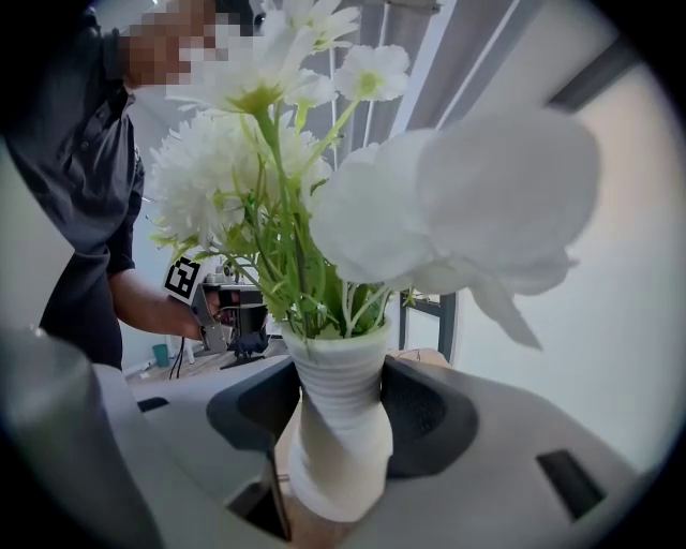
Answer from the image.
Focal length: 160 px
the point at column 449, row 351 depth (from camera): 1003 millimetres
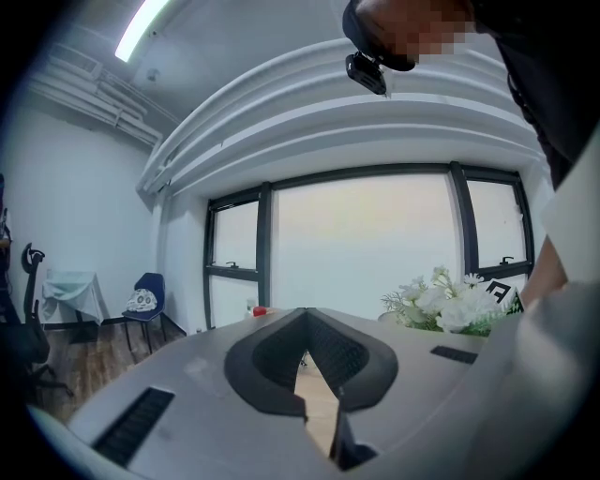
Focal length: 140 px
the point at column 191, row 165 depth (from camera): 1185 millimetres
